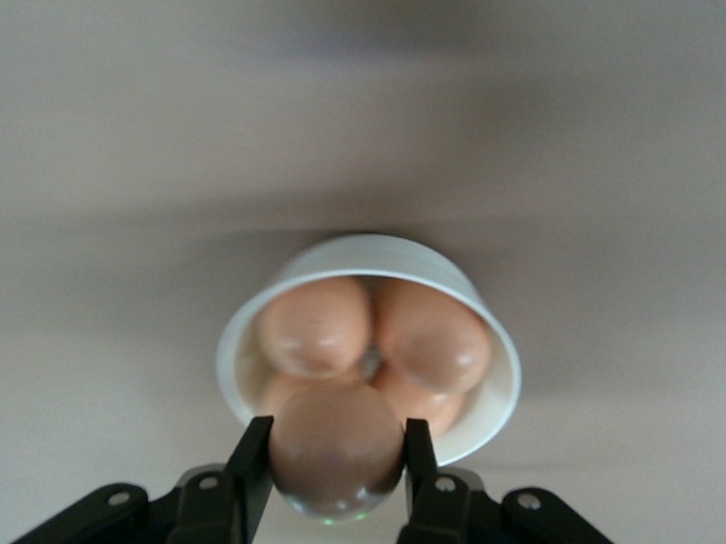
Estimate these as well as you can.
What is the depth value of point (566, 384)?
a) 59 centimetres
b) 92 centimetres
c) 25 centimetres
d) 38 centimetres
c
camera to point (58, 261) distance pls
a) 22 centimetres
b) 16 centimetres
a
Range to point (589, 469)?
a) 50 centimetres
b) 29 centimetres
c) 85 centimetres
b
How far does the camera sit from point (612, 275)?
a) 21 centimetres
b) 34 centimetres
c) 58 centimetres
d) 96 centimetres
a
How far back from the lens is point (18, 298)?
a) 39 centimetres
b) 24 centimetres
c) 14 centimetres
b
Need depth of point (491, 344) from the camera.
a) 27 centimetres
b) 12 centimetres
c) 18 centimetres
c
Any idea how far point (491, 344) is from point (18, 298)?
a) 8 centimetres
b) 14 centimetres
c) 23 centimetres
c
